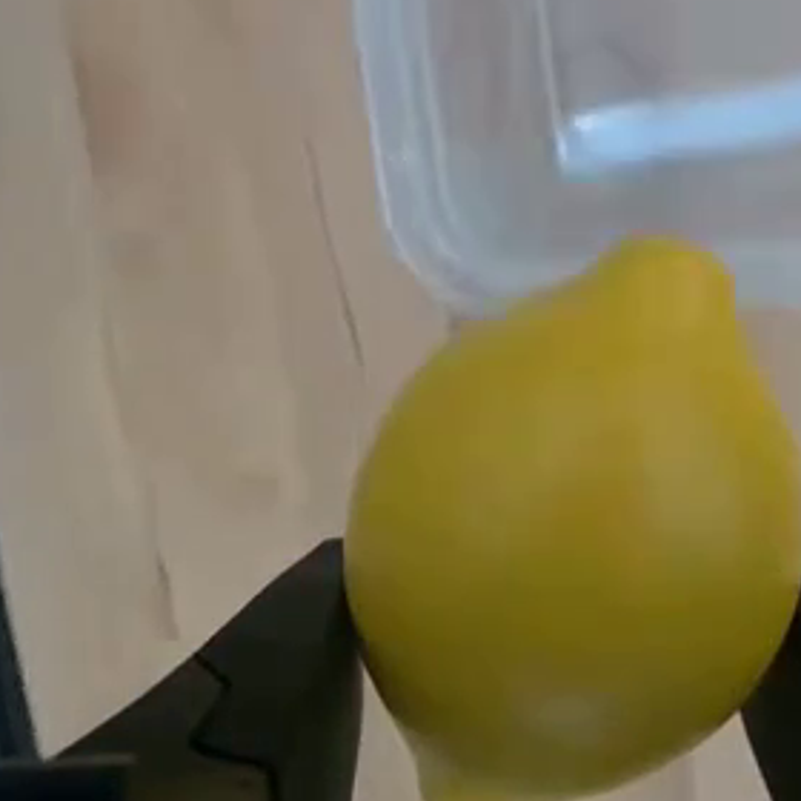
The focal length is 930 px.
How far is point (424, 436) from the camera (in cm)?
8.7
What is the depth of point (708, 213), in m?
0.22
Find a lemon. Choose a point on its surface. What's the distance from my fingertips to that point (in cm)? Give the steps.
Where the fingertips would meet: pixel (544, 589), depth ≈ 10.9 cm
Lemon: pixel (579, 519), depth ≈ 7.9 cm
Forward = object depth - fingertip depth = 7.9 - 10.9 = -3.0 cm
Right of the fingertips ≈ 0.0 cm
Down from the fingertips ≈ -1.1 cm
Total distance = √(forward² + right² + down²) = √((-3.0)² + 0.0² + (-1.1)²) = 3.2 cm
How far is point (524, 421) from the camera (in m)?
0.08
